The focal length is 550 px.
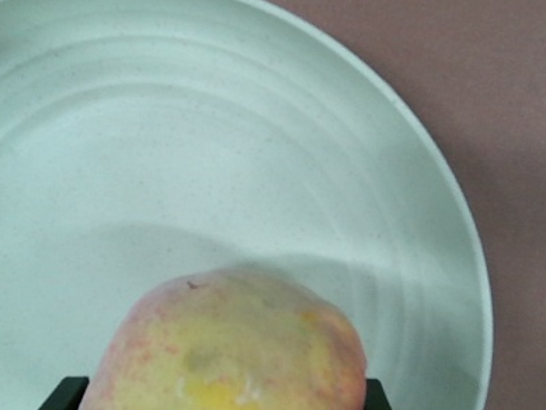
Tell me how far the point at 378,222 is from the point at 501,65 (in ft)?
0.210

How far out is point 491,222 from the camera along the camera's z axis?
0.186 m

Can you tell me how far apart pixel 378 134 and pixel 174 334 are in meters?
0.084

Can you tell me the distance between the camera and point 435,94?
0.586ft

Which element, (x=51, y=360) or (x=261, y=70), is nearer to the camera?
(x=261, y=70)

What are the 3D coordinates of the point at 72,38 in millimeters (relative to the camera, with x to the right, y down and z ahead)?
(-65, -54, 173)

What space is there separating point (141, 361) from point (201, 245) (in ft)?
0.218

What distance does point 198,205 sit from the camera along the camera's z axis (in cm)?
18.9

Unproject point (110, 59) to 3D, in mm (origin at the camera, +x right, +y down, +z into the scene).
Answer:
(-54, -48, 176)

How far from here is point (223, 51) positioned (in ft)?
0.561

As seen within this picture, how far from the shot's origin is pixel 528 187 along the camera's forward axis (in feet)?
0.598

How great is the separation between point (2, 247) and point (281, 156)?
10.9cm

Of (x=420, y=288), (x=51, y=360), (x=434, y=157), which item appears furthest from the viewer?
(x=51, y=360)

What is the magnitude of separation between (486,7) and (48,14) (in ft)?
0.452

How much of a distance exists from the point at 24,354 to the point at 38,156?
0.255 feet

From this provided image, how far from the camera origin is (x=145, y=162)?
18.7 centimetres

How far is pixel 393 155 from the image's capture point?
0.167 meters

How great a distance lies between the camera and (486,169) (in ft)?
0.598

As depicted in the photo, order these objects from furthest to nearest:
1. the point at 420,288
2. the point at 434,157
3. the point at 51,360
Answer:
the point at 51,360 > the point at 420,288 > the point at 434,157

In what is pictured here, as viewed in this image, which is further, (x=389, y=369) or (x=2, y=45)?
(x=389, y=369)

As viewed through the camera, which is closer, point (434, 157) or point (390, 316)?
point (434, 157)

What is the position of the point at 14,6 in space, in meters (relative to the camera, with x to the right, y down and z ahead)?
(-0.079, -0.061, 0.163)

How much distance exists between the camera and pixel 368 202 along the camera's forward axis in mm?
179
